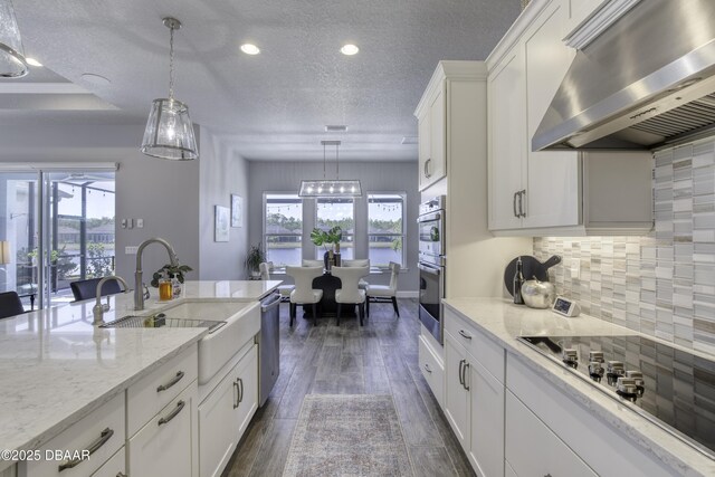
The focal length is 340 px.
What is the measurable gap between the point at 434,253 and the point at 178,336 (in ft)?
5.56

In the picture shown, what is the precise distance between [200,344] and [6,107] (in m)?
4.79

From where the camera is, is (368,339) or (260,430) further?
(368,339)

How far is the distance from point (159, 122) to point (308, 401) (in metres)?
2.28

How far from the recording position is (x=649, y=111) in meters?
1.01

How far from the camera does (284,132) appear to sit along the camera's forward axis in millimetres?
5020

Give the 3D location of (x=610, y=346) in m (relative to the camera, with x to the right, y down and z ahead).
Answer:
(0.93, 0.40, 1.25)

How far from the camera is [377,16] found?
7.84 ft

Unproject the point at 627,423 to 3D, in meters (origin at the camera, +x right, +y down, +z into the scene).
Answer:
(0.59, 0.41, 0.75)

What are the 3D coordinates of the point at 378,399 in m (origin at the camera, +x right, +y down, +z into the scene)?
(0.16, 1.27, 2.71)

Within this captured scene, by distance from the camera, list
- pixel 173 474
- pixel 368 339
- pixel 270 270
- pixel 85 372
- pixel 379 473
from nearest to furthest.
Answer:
pixel 85 372, pixel 173 474, pixel 379 473, pixel 368 339, pixel 270 270

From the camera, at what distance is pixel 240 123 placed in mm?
4629

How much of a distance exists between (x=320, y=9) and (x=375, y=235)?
5127 mm

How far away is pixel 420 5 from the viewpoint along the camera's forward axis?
2.28m

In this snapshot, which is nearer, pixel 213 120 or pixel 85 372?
pixel 85 372

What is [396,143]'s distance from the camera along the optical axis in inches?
221

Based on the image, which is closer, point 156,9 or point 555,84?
point 555,84

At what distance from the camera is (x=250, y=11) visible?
234 cm

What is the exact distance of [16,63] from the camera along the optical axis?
138cm

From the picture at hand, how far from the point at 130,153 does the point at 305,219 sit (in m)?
3.27

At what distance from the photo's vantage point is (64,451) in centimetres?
75

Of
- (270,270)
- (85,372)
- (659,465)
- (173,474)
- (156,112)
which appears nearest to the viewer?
(659,465)

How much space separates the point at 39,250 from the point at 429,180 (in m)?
5.24
